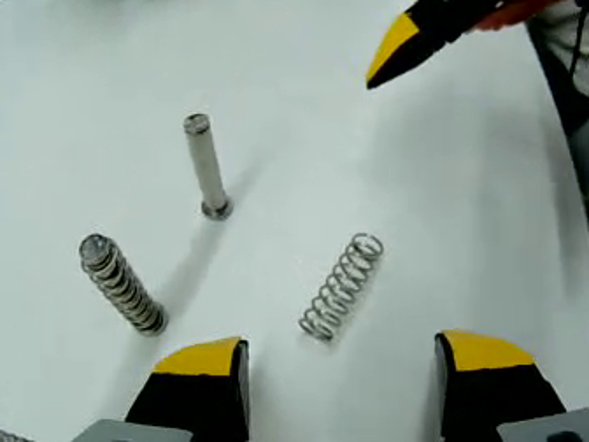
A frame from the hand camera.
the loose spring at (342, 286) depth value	6.6 in.
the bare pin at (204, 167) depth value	6.7 in.
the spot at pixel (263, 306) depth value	6.6 in.
